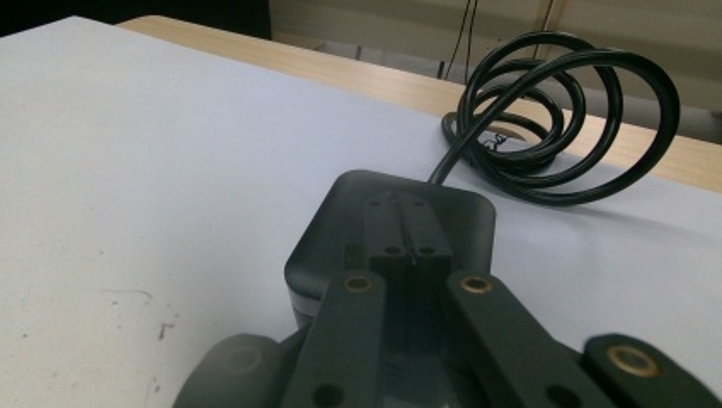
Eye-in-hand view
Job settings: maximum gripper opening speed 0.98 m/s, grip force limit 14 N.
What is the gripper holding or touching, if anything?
The closed gripper fingers are over the dark box-shaped device, but it is not clear whether they are touching it.
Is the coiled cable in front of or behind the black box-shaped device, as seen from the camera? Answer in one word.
Behind
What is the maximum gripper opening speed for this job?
The maximum gripper opening speed is 0.98 m/s.
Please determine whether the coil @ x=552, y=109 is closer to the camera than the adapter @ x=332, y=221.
No
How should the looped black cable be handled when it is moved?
Lift it gently by its loops and avoid pulling hard or bending it sharply where it joins the device.
